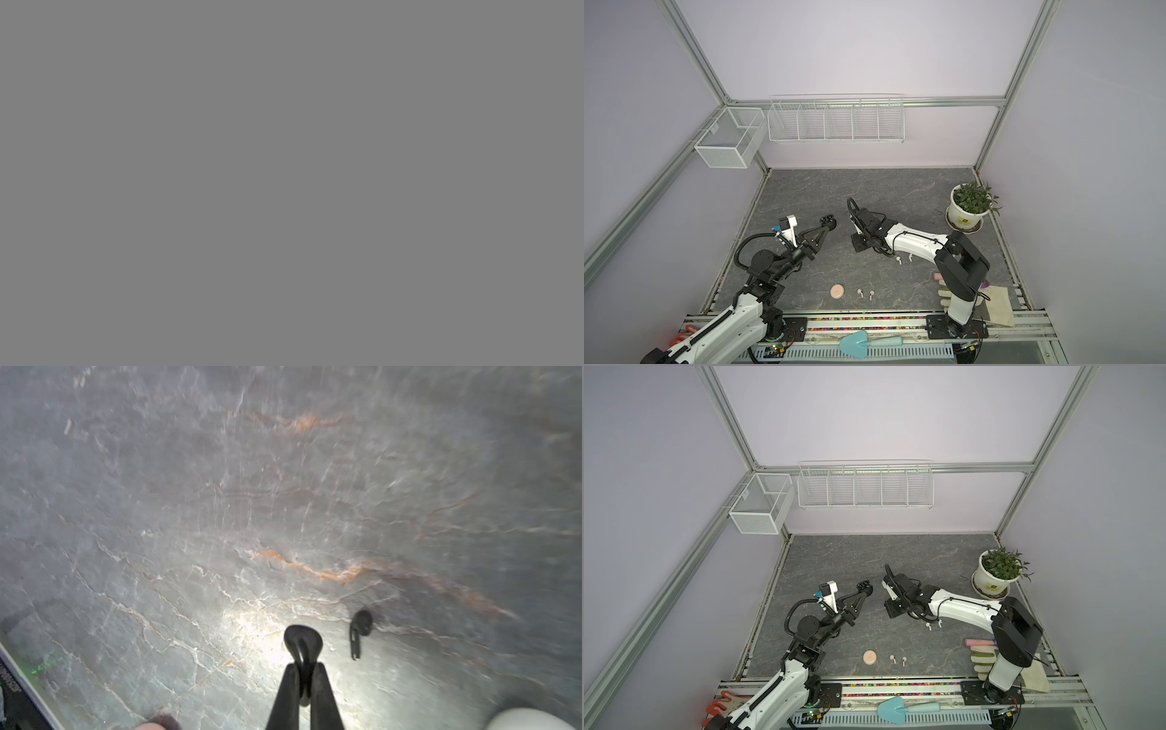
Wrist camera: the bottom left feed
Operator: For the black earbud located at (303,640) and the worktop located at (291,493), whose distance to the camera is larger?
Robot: The worktop sits farther back.
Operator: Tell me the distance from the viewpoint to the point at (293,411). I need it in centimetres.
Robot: Roughly 17.9 cm.
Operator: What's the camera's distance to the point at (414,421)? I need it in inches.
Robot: It's roughly 6.0 in from the lens.
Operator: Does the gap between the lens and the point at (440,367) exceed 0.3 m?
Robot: No
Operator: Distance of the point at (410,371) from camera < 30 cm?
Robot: Yes
